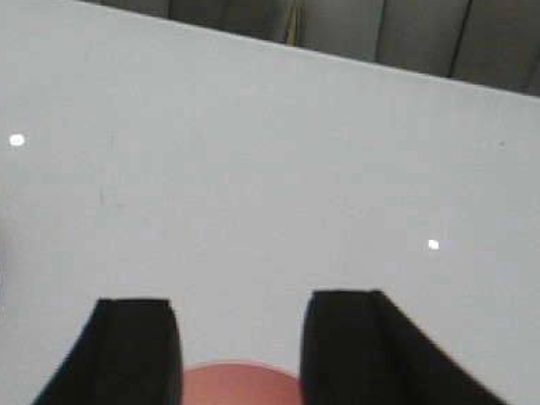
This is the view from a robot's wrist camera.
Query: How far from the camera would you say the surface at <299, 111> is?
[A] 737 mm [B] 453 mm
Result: A
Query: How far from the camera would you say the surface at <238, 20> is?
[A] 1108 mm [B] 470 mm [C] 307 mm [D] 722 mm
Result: A
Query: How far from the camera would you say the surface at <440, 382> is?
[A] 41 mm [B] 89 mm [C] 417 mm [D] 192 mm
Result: B
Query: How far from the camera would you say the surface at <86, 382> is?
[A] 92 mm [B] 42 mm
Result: A
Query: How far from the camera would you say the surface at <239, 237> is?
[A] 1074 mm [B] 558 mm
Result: B
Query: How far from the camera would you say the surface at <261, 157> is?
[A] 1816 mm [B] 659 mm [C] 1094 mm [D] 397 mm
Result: B
